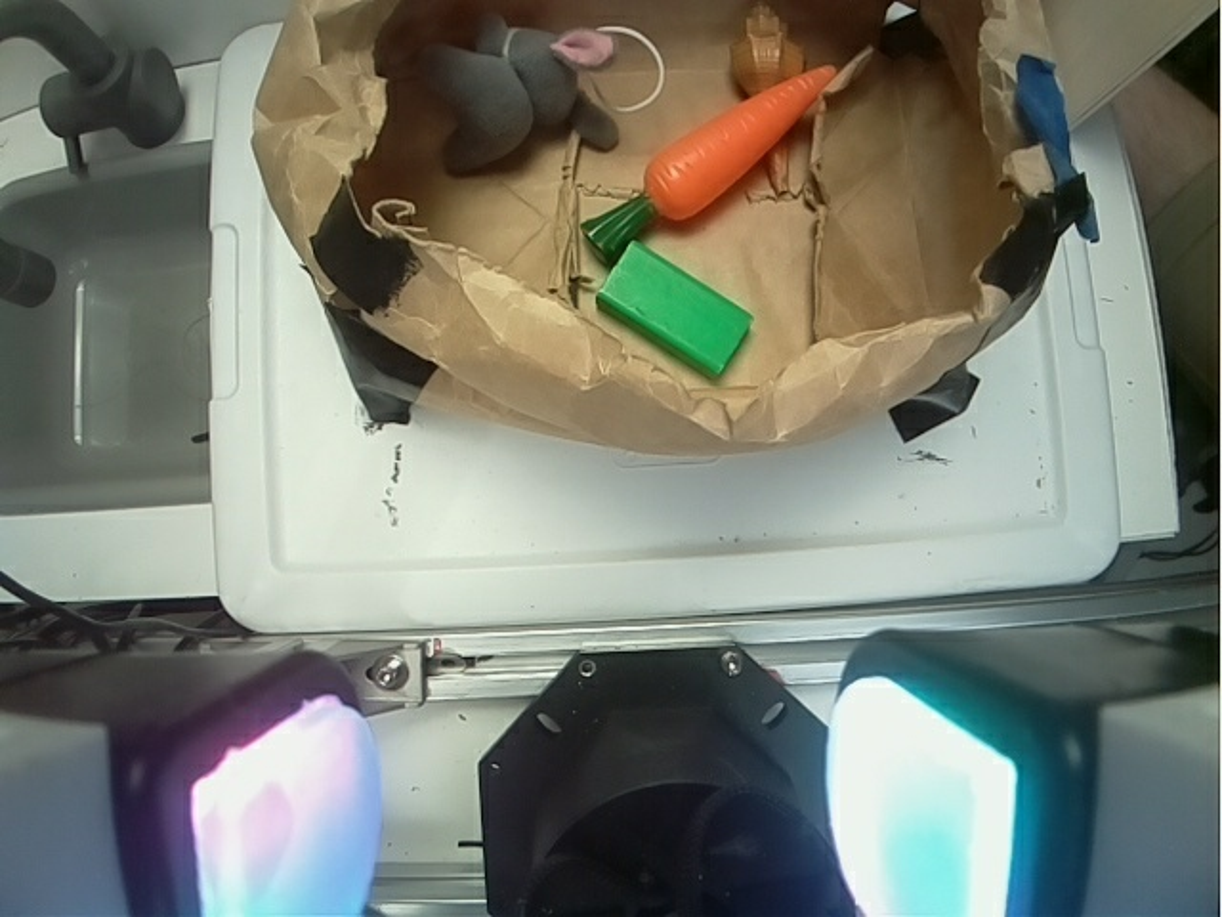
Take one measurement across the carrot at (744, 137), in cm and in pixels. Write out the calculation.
Actual size ≈ 2.5 cm
Endpoints: (726, 111), (760, 159)
Size in pixels = √((760 - 726)² + (159 - 111)²) = 59 px
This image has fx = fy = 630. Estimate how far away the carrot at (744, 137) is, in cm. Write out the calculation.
Depth = focal length · actual size / size in pixels = 630 · 2.5 / 59 = 26.7 cm
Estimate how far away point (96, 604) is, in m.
0.318
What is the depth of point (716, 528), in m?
0.281
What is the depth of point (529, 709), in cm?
27.1
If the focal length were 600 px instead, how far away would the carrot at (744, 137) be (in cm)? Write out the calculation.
Depth = focal length · actual size / size in pixels = 600 · 2.5 / 59 = 25.4 cm
